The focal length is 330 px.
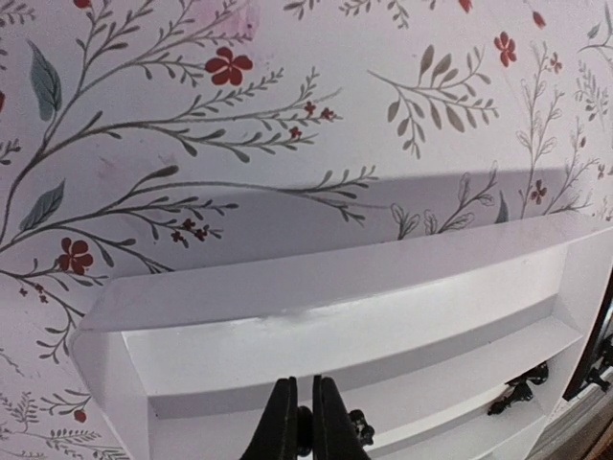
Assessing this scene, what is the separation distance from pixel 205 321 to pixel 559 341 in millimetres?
209

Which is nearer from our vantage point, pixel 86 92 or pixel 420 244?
pixel 86 92

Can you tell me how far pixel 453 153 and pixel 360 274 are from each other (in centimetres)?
6.9

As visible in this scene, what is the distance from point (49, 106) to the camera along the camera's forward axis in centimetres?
8.6

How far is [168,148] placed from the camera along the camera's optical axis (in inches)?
4.02

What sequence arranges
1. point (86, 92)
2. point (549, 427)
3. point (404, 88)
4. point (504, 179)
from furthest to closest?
point (549, 427), point (504, 179), point (404, 88), point (86, 92)

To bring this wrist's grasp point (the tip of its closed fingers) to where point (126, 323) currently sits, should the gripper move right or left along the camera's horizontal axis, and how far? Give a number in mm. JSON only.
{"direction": "left", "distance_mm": 51}

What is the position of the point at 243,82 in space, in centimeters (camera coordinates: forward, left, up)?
(10.2, 2.0, 4.8)

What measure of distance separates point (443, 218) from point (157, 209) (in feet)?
0.384

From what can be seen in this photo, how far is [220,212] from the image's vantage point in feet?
0.370

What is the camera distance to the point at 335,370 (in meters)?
0.143

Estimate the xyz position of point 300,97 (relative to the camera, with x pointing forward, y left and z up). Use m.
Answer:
(0.108, 0.001, 0.045)

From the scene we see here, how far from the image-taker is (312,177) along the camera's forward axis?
0.117 m

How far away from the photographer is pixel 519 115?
0.131 meters

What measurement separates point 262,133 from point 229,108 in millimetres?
14

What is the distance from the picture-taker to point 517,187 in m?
0.143

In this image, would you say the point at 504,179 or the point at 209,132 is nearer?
the point at 209,132

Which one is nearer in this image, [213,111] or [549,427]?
[213,111]

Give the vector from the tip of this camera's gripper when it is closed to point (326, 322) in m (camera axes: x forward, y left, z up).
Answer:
(0.040, -0.009, 0.011)

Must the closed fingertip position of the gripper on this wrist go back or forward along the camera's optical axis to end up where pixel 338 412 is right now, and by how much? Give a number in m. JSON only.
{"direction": "back", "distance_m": 0.022}

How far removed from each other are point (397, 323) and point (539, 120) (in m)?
0.130

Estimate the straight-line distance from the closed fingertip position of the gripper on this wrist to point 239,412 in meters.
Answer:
0.067

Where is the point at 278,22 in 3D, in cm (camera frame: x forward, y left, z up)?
(9.8, 0.9, 7.0)

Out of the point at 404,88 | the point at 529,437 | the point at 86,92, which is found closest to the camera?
the point at 86,92

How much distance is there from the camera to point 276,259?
4.78 inches

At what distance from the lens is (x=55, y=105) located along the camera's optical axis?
8.7 centimetres

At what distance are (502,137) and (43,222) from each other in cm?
20.0
